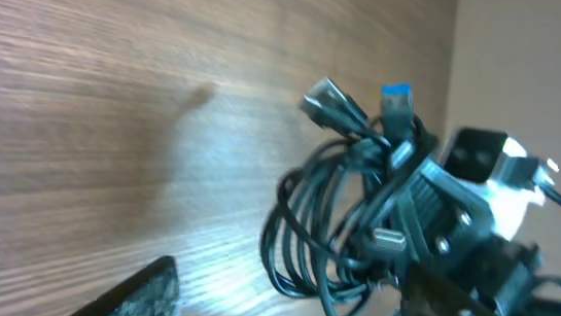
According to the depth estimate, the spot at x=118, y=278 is 0.262 m from the camera.
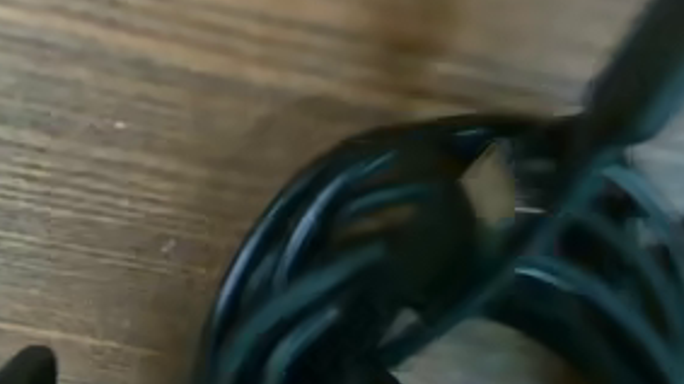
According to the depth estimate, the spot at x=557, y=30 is 0.126 m from the camera.
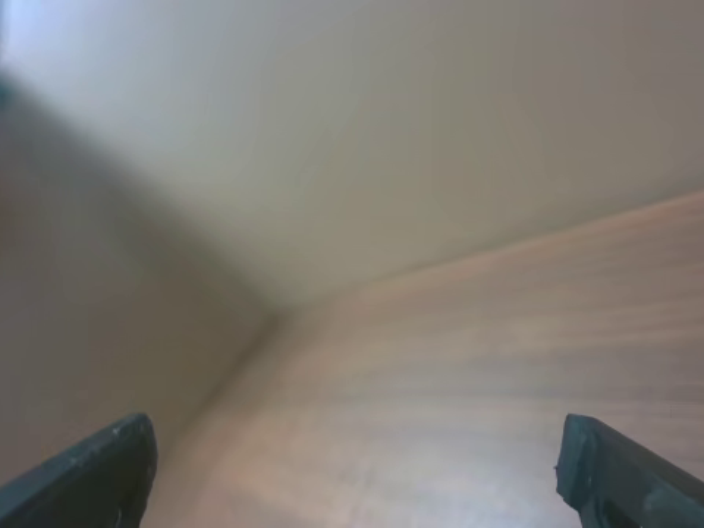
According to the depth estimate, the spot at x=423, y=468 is 0.414 m from the camera.
